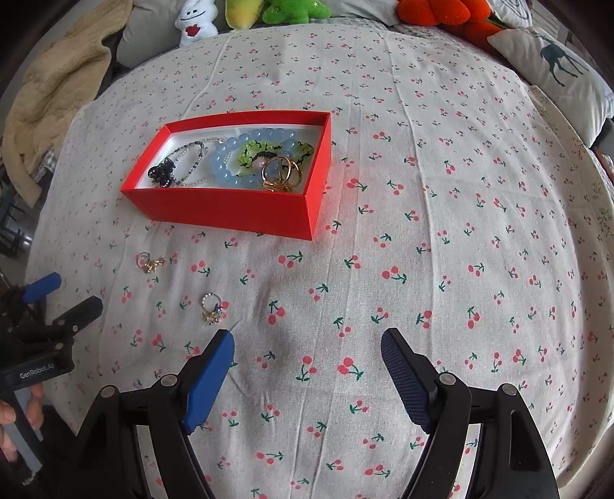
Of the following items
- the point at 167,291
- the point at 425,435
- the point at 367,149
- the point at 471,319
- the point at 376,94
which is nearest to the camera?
the point at 425,435

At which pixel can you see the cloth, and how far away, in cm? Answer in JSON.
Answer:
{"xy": [422, 230], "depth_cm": 17.5}

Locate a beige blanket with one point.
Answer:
(50, 96)

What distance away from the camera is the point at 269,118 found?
0.17 m

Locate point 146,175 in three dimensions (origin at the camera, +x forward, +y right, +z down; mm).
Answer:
(176, -156, -91)

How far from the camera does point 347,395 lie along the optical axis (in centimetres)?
13.9

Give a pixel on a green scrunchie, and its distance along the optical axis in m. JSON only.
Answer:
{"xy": [253, 152], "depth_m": 0.169}

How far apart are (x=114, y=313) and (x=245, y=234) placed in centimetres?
15.7

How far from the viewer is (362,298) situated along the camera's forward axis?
164mm

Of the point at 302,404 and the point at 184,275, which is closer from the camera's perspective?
the point at 302,404

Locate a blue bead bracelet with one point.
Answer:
(234, 161)

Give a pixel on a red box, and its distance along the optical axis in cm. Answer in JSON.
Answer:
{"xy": [230, 209], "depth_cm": 15.8}

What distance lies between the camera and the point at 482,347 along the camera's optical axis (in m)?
0.14

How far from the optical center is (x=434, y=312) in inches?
6.17

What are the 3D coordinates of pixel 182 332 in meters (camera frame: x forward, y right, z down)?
(0.166, -0.100, 0.049)

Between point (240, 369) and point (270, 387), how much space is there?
0.03 meters

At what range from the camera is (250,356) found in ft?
0.51

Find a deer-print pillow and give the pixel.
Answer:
(556, 69)

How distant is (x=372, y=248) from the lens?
0.572ft

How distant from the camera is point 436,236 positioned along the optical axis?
172 mm

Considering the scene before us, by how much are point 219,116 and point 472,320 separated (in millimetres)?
279

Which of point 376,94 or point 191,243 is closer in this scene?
point 191,243

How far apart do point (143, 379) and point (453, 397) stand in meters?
0.21
